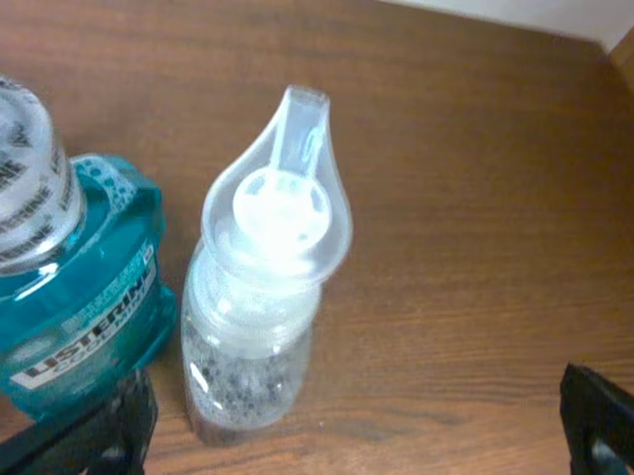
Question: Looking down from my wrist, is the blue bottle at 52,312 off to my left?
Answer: yes

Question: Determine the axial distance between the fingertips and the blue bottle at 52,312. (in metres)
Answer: ~0.020 metres

